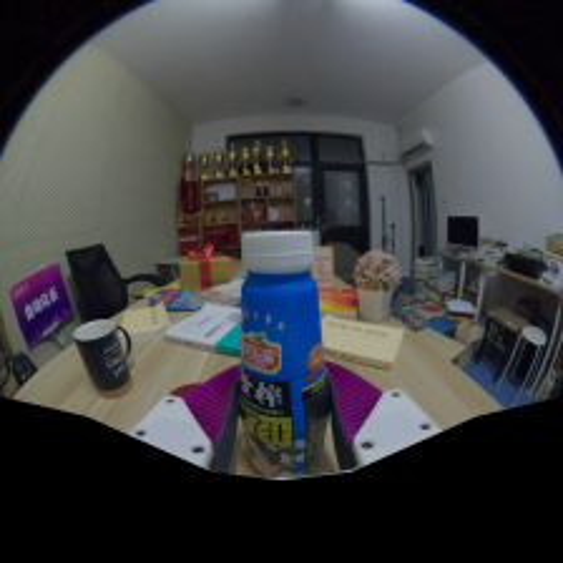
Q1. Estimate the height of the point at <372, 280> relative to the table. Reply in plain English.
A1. Its height is 11.0 cm.

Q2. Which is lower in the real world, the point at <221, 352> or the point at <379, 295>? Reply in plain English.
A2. The point at <221, 352> is lower.

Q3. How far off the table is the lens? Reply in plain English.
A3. The camera is at 20.4 cm.

